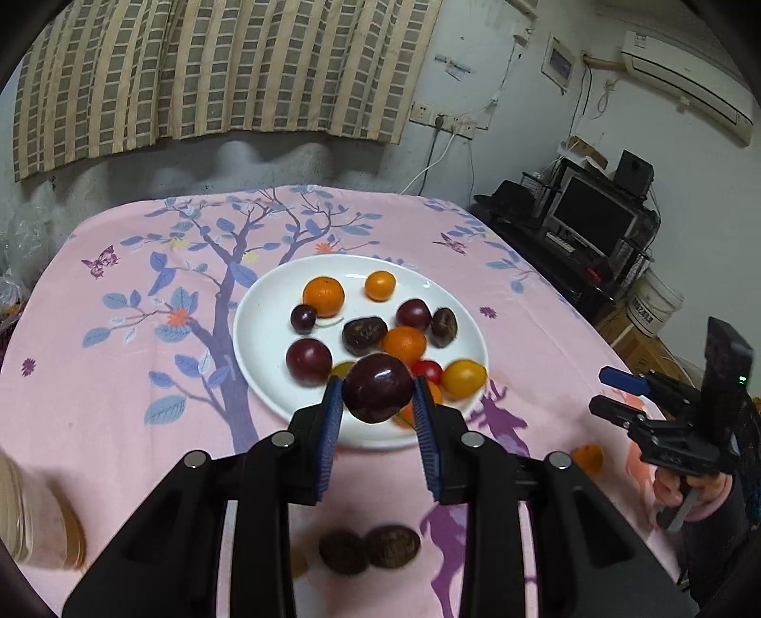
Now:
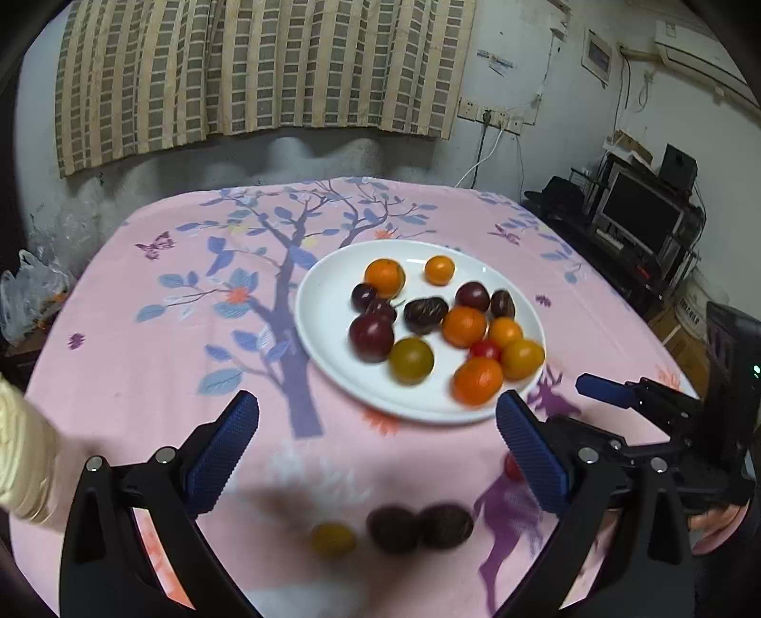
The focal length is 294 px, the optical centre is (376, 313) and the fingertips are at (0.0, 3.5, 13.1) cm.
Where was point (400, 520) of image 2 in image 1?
[346, 545]
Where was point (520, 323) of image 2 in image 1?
[462, 341]
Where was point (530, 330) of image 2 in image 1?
[472, 348]
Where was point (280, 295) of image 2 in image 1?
[220, 317]
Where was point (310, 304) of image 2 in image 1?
[248, 327]
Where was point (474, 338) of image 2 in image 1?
[414, 358]
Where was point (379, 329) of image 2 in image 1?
[316, 354]
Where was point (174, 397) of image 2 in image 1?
[123, 426]
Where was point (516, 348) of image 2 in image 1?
[457, 368]
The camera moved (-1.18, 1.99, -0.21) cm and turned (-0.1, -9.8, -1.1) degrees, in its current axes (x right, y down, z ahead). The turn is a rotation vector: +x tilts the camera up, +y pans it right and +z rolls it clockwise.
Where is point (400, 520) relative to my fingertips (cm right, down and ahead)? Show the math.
Match in image 1: (346, 545)
Lens distortion: too large to triangulate
Depth by eye ≈ 14.4 cm
Right of the camera ≈ 1.4 cm
Down from the camera ≈ 12.5 cm
From the fingertips = (right, down, depth) − fingertips = (1.4, 12.5, 14.4) − (0.0, 3.5, 13.1) = (1.4, 9.0, 1.3) cm
Between the fingers? no
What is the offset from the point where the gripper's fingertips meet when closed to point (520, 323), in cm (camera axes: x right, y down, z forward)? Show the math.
Match in image 1: (462, 341)
Lens distortion: too large to triangulate
Depth by eye ≈ 30.3 cm
Right of the camera ≈ 16.2 cm
Down from the camera ≈ 1.1 cm
From the fingertips = (right, down, depth) − fingertips = (16.2, 1.1, 30.3) − (0.0, 3.5, 13.1) = (16.2, -2.4, 17.2) cm
Between the fingers? no
